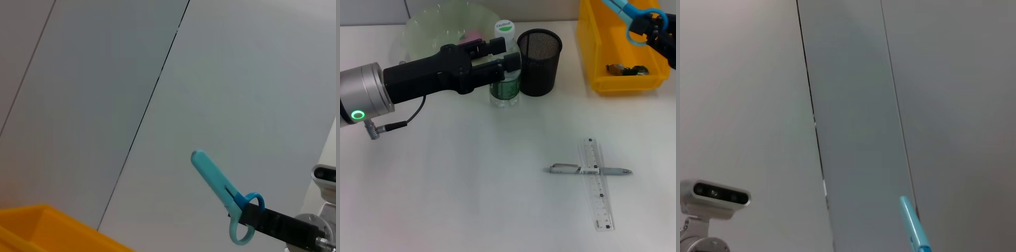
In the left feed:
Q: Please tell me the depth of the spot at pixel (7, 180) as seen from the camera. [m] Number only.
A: 0.514
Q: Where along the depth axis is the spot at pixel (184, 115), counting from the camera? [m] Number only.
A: 0.844
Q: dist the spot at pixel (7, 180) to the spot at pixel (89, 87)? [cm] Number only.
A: 20.0
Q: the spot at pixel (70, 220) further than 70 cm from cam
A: nope
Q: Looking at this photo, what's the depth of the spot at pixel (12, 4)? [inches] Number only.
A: 16.2
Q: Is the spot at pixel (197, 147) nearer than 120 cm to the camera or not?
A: yep
